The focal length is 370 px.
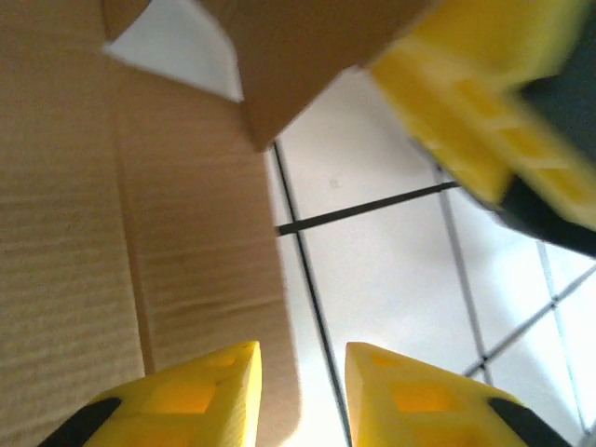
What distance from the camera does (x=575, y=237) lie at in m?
0.108

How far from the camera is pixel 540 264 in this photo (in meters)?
0.255

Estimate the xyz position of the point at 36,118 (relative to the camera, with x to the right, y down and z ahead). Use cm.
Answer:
(-7.3, -3.0, 10.2)

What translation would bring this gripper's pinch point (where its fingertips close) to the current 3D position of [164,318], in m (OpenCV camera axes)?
(-0.042, -0.005, 0.020)

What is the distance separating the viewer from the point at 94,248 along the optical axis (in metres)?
0.106

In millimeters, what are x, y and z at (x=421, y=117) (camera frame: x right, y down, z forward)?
(40, -35, 118)

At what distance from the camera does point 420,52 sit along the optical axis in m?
0.069

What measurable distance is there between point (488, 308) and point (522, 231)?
105 millimetres

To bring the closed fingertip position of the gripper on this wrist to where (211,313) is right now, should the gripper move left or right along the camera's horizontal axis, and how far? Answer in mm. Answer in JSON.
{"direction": "left", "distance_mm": 29}

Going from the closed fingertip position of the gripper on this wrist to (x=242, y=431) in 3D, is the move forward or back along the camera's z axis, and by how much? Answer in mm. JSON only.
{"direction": "back", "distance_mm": 25}

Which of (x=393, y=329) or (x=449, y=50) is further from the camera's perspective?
(x=393, y=329)

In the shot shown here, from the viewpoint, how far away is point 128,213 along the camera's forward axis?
0.367 feet

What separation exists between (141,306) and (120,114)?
60mm

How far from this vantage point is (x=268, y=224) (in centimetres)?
13.7

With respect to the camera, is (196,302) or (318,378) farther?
(318,378)

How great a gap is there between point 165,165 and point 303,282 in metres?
0.066

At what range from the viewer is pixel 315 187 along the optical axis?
0.153m

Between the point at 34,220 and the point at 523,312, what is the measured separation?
0.261 meters

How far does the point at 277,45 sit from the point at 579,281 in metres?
0.308

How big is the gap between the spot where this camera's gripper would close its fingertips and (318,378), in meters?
0.055

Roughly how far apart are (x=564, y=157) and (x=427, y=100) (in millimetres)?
65

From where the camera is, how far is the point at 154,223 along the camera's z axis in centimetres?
11.6

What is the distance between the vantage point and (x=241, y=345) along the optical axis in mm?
87

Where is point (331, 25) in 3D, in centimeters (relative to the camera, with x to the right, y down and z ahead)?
(0.8, -4.6, 8.4)

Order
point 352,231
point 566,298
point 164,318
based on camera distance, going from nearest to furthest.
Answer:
1. point 164,318
2. point 352,231
3. point 566,298

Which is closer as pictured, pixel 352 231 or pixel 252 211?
pixel 252 211

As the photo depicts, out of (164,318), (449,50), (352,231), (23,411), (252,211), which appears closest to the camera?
(449,50)
